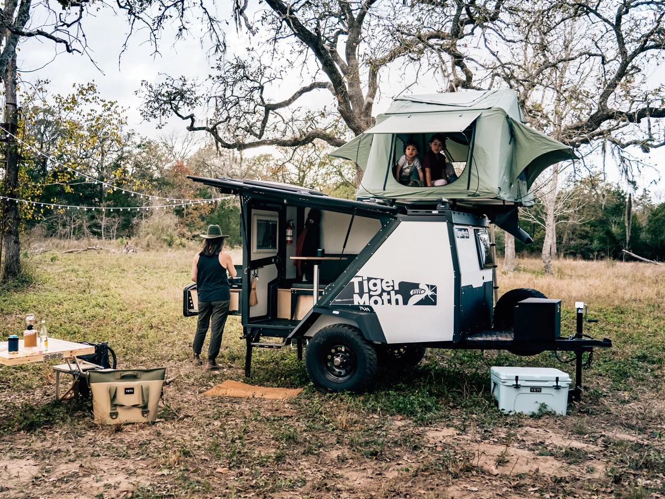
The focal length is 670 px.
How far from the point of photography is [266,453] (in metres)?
6.06

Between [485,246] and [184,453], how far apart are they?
5.14 meters

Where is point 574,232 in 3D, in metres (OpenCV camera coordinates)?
(15.77, -1.09, 44.06)

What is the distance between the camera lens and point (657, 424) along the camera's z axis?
714cm

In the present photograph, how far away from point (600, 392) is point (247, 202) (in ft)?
16.6

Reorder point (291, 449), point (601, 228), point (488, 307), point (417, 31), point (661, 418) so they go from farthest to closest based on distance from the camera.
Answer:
point (601, 228)
point (417, 31)
point (488, 307)
point (661, 418)
point (291, 449)

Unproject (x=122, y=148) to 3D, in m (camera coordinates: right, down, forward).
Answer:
(-12.83, -6.17, 40.86)

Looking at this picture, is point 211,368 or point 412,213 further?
point 211,368

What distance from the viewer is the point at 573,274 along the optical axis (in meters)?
24.9

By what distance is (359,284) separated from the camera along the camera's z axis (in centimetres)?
802

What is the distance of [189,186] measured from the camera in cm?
4391

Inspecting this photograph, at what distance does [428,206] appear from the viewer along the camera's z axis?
8.62 meters

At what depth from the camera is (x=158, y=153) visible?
45.1m

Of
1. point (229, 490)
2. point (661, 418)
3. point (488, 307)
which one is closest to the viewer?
point (229, 490)

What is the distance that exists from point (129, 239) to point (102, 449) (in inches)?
1279

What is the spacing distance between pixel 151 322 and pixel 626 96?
10.9 m

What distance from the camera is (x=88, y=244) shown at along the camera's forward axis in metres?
34.2

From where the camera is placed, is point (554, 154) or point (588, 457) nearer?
point (588, 457)

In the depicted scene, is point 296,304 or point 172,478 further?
point 296,304

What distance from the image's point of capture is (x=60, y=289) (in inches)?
676

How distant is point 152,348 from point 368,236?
164 inches

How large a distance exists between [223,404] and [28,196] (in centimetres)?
1133

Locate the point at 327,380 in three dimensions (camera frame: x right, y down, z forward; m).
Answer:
(-0.06, 1.58, 8.10)
